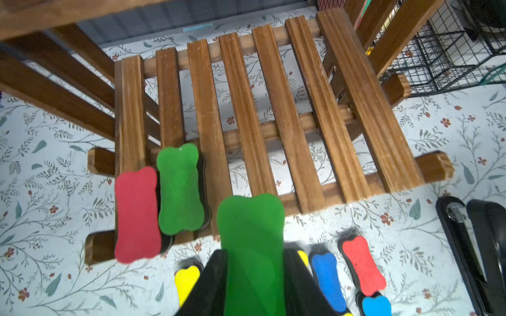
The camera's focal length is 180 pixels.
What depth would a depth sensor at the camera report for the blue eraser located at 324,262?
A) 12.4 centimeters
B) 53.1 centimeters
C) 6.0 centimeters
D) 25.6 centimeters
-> D
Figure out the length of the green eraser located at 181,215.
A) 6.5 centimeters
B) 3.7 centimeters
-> A
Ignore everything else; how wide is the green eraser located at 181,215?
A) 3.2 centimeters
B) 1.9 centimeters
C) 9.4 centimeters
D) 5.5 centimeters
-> A
